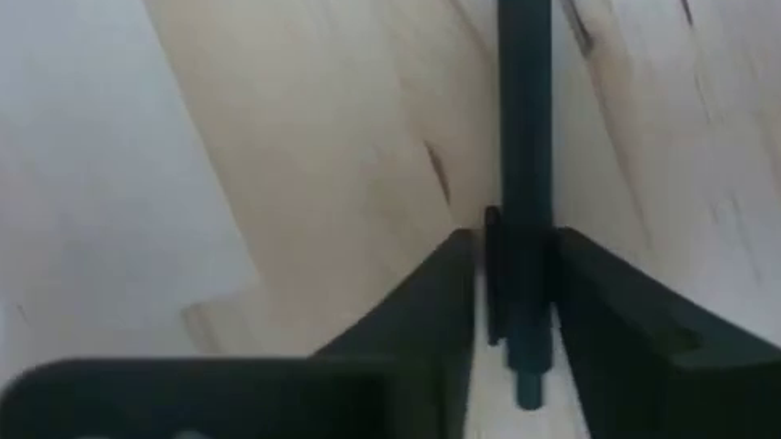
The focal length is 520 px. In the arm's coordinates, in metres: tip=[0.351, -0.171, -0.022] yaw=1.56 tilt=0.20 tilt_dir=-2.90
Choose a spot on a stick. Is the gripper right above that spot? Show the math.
Stick: pixel (522, 212)
Going straight down, the gripper lands at: (513, 244)
Offset right in the picture ≈ 0.000 m
Offset up in the picture ≈ 0.012 m
Picture right, in the arm's axes = (cos(yaw), sin(yaw)) = (cos(1.56), sin(1.56)) = (0.011, 1.000)
Picture up, in the arm's axes = (-sin(yaw), cos(yaw)) = (-1.000, 0.011)
Move = offset right × picture right + offset up × picture up = 0.000 × (0.011, 1.000) + 0.012 × (-1.000, 0.011) = (-0.012, 0.000) m
Goal = tip + move = (0.351, -0.171) + (-0.012, 0.000) = (0.339, -0.171) m
Length of the move = √((-0.012)² + 0.000²) = 0.012 m
Lined up (within 0.02 m)? 0.012 < 0.02, so yes
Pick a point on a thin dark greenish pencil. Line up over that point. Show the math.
Thin dark greenish pencil: pixel (522, 55)
Going straight down, the gripper lands at: (513, 244)
Offset right in the picture ≈ 0.000 m
Offset up in the picture ≈ 0.038 m
Picture right, in the arm's axes = (cos(yaw), sin(yaw)) = (cos(1.56), sin(1.56)) = (0.011, 1.000)
Picture up, in the arm's axes = (-sin(yaw), cos(yaw)) = (-1.000, 0.011)
Move = offset right × picture right + offset up × picture up = 0.000 × (0.011, 1.000) + 0.038 × (-1.000, 0.011) = (-0.038, 0.000) m
Goal = tip + move = (0.351, -0.171) + (-0.038, 0.000) = (0.313, -0.171) m
Length of the move = √((-0.038)² + 0.000²) = 0.038 m
Lined up already (within 0.02 m)? 0.038 ≥ 0.02, so no
